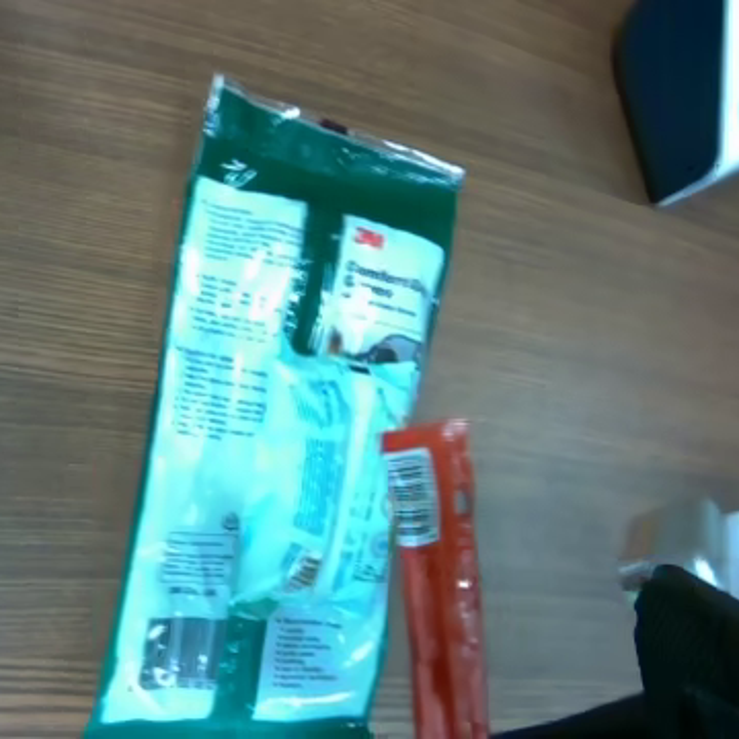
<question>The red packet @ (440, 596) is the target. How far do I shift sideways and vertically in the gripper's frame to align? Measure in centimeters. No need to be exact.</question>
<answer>right 5; down 10</answer>
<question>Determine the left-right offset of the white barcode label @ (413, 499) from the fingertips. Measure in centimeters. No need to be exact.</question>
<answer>right 4</answer>
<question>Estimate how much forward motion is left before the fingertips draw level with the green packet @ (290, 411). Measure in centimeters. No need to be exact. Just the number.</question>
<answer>17</answer>
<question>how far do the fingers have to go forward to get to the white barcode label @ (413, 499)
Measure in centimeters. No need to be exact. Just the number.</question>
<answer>12</answer>
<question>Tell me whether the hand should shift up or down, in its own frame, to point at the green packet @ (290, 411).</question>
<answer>down</answer>
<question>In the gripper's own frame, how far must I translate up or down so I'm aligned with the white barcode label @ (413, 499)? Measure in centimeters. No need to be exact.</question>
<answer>down 7</answer>
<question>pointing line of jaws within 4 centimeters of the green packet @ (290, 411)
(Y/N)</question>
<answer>N.</answer>
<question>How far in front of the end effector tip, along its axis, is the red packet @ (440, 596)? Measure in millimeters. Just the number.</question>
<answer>104</answer>
